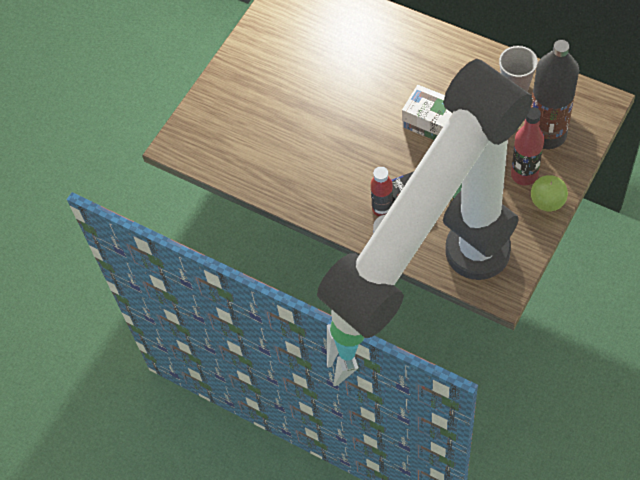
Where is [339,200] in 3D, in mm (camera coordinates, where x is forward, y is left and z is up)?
(2684, -43, 87)

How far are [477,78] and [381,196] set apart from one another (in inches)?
21.92

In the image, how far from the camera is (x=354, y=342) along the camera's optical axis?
222.8 centimetres

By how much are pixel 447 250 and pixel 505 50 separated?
49.1 centimetres

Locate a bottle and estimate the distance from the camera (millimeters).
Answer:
(381, 192), 2568 millimeters

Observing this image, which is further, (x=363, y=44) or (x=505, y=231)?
(x=363, y=44)

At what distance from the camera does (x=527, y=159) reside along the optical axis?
2.579 metres

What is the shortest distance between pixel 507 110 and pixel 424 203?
0.692ft

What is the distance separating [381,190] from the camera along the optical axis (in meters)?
2.564

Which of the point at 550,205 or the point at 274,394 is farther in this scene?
the point at 274,394

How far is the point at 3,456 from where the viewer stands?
327.9 centimetres

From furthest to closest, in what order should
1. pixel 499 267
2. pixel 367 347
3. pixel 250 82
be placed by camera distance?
1. pixel 250 82
2. pixel 499 267
3. pixel 367 347

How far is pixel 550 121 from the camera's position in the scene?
261.8 centimetres

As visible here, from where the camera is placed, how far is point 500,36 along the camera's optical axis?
3125 mm

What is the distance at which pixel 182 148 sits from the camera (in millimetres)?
2780

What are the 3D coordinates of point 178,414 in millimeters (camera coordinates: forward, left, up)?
(3303, 382, -471)

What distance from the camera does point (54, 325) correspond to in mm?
3460

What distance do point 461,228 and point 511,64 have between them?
0.509 meters
